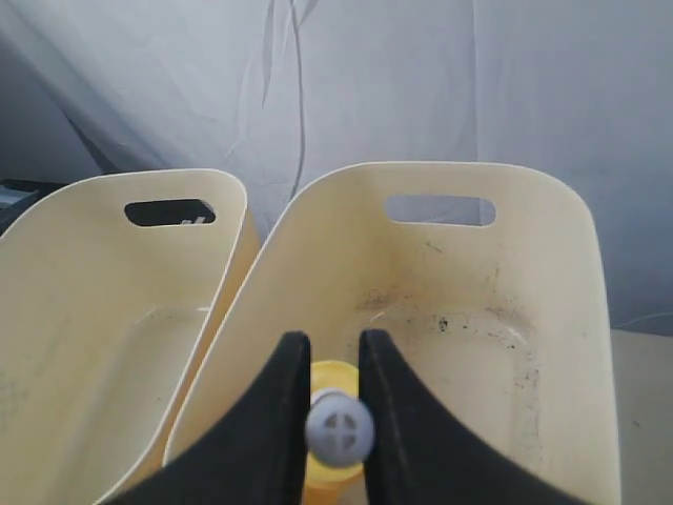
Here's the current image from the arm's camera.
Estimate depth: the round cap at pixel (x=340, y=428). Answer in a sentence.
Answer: In this image, the depth of the round cap at pixel (x=340, y=428) is roughly 0.090 m.
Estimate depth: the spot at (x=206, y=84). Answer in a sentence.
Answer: In this image, the depth of the spot at (x=206, y=84) is roughly 0.546 m.
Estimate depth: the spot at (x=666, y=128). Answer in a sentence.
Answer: In this image, the depth of the spot at (x=666, y=128) is roughly 0.392 m.
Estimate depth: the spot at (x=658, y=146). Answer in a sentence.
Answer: In this image, the depth of the spot at (x=658, y=146) is roughly 0.405 m.
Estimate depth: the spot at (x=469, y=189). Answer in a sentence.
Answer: In this image, the depth of the spot at (x=469, y=189) is roughly 0.344 m.
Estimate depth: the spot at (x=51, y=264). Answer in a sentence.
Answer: In this image, the depth of the spot at (x=51, y=264) is roughly 0.398 m.
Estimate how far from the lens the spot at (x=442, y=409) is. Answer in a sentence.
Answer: The spot at (x=442, y=409) lies at roughly 0.082 m from the camera.
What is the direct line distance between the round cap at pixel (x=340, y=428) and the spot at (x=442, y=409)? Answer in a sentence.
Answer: The vector from the round cap at pixel (x=340, y=428) to the spot at (x=442, y=409) has a length of 0.019 m.
